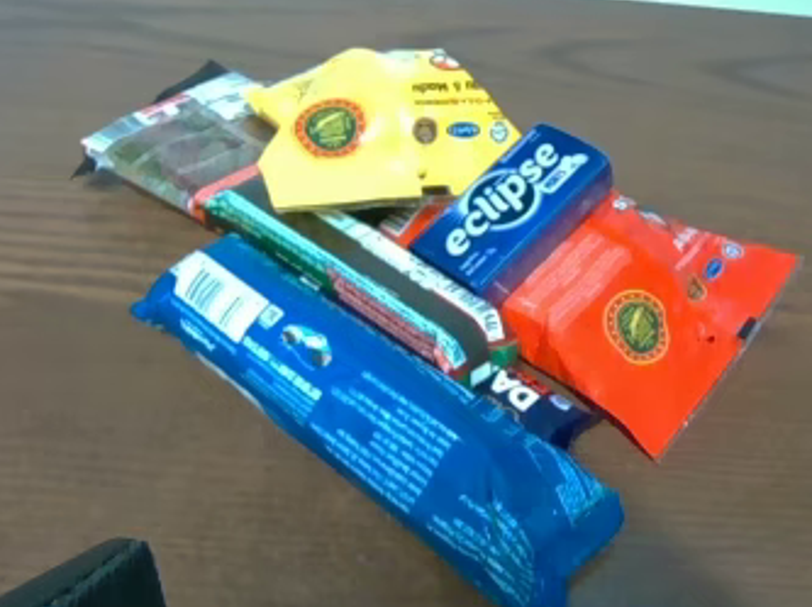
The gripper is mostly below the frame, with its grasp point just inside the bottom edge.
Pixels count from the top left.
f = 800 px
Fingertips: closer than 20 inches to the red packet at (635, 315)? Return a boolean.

True

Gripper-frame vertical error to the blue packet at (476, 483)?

Down 3 inches.

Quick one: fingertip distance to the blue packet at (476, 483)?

5 inches.

